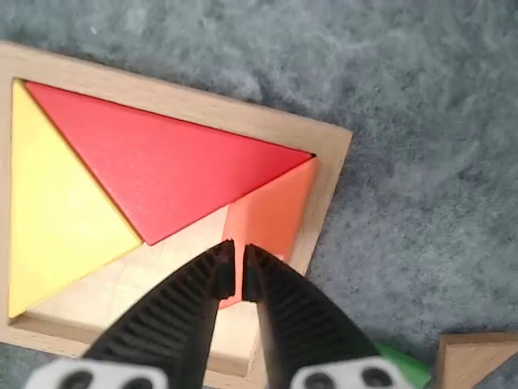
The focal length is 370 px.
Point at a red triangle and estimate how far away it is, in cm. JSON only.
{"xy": [170, 170], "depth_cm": 13.0}
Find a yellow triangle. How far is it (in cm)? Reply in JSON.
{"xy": [69, 230], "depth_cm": 13.9}
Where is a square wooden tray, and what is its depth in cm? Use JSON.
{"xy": [44, 328], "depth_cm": 15.8}
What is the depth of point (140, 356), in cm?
7.9
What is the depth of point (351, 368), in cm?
7.5
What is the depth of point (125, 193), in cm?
13.3
